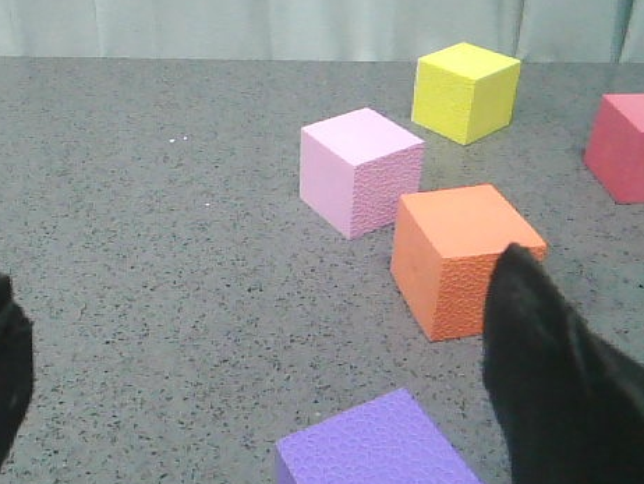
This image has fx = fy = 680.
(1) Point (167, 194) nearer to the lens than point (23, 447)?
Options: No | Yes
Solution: No
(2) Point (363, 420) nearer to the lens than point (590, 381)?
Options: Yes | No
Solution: No
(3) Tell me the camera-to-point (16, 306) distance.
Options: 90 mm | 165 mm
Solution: 90 mm
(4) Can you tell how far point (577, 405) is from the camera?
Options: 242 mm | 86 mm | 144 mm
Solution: 86 mm
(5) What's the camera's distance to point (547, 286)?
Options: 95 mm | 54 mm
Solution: 95 mm
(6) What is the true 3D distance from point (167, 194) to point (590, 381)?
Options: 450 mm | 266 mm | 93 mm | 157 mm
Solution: 450 mm
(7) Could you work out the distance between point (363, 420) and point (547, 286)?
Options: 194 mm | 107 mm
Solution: 194 mm
